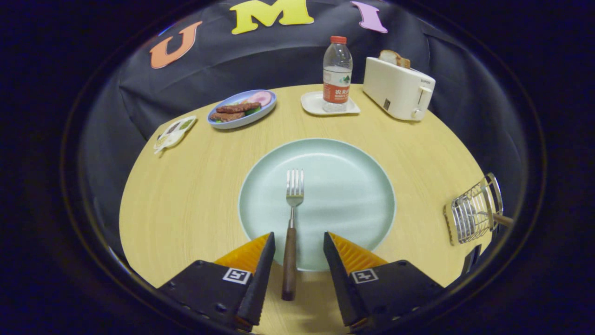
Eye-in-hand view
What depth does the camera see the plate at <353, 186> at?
212 millimeters.
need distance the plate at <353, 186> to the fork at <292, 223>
107 millimeters.
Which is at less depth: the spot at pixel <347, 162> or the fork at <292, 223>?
The fork at <292, 223>.
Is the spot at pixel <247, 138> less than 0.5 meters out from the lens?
Yes.
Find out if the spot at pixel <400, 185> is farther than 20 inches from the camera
No.
